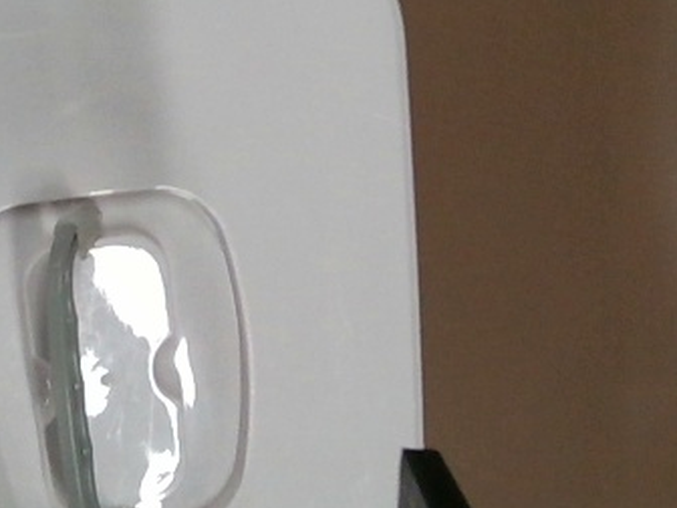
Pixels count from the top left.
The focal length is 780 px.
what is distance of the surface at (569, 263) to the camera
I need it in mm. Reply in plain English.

Its depth is about 500 millimeters.

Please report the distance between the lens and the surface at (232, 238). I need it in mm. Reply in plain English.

It's about 266 millimeters away.

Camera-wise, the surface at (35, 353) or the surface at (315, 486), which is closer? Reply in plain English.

Looks like the surface at (35, 353).

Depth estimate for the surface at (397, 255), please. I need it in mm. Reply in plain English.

Estimated at 290 millimeters.

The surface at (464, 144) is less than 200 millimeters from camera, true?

nope

